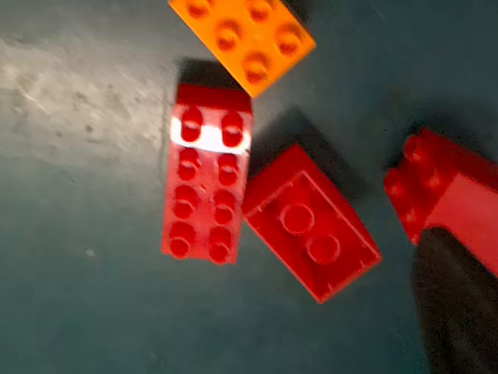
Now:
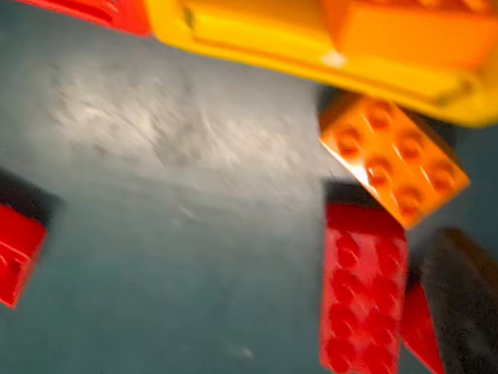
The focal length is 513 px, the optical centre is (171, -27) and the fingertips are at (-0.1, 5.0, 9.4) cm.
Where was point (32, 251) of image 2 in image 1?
out of view
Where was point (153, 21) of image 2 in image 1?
out of view
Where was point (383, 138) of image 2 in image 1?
out of view
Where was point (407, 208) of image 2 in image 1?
[254, 74]
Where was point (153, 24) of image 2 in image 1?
out of view
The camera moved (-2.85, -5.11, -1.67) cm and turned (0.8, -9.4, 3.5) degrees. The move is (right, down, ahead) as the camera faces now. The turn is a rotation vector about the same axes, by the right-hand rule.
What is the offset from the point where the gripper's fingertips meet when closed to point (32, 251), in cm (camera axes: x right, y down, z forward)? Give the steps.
In image 1: out of view, so can't triangulate
Estimated depth ≈ 24.8 cm
Right of the camera ≈ -6.7 cm
Down from the camera ≈ 12.6 cm
Offset = (right, down, depth) - fingertips = (-6.7, 12.6, 24.8) - (-0.1, 5.0, 9.4) = (-6.6, 7.6, 15.4) cm
Would closing now pinch that exact spot? no
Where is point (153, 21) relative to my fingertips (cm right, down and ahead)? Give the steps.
In image 1: out of view, so can't triangulate
Estimated depth ≈ 17.7 cm
Right of the camera = (x - centre x) * depth / focal length = (153 - 171) * 17.7 / 513 = -0.6 cm
Down from the camera = (y - centre y) * depth / focal length = (21 - (-27)) * 17.7 / 513 = 1.7 cm
Offset = (right, down, depth) - fingertips = (-0.6, 1.7, 17.7) - (-0.1, 5.0, 9.4) = (-0.5, -3.3, 8.3) cm
Would closing now pinch that exact spot? no
